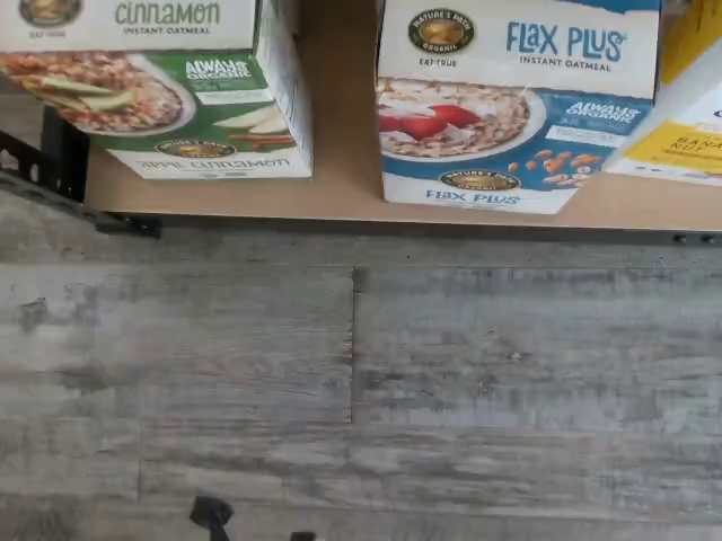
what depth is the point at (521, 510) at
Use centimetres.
Roughly 55.9 centimetres from the viewpoint.
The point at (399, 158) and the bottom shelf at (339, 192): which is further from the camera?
The farther one is the bottom shelf at (339, 192).
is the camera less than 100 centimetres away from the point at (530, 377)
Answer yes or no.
Yes
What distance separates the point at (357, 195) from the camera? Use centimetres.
It's 50.9 centimetres away.
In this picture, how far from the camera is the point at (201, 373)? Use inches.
Around 23.0 inches.
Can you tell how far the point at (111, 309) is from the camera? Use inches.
Somewhere near 23.4 inches.
